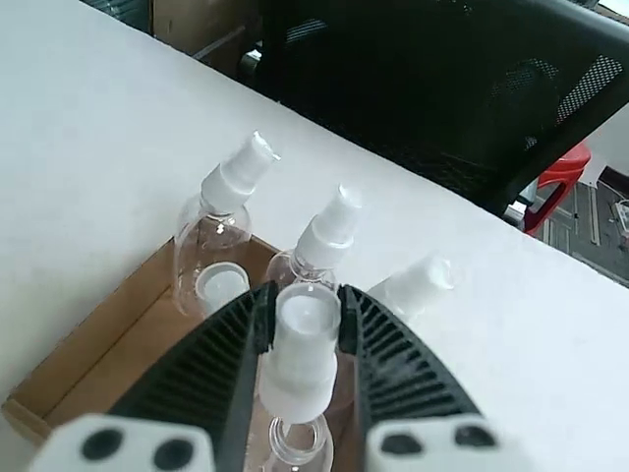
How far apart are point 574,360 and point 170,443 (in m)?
0.44

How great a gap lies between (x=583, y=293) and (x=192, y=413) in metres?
0.50

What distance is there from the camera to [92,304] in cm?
31.3

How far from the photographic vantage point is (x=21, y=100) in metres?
0.42

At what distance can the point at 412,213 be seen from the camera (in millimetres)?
487

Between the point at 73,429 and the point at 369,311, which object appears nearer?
the point at 73,429

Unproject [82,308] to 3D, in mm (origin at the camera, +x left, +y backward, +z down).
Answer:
(167, -309, 50)

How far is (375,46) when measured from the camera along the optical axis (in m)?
0.57

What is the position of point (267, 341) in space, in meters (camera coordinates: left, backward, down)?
(0.016, -0.126, 0.030)

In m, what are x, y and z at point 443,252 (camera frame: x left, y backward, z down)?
(-0.126, -0.461, 0.017)

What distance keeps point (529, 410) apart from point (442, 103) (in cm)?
39.3

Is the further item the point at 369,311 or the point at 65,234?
the point at 65,234

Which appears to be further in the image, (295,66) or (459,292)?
(295,66)

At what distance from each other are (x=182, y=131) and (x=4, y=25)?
244 mm

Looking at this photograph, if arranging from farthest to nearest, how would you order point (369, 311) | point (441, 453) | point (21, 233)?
point (21, 233) > point (369, 311) > point (441, 453)

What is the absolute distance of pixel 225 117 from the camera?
503 mm

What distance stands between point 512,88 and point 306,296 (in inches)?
20.06

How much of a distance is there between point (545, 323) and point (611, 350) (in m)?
0.07

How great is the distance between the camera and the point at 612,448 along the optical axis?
1.193 feet

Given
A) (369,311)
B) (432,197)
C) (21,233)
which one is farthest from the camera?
(432,197)

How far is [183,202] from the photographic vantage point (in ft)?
1.31

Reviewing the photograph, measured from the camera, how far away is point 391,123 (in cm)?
65.0

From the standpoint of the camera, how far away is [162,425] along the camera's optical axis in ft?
0.26
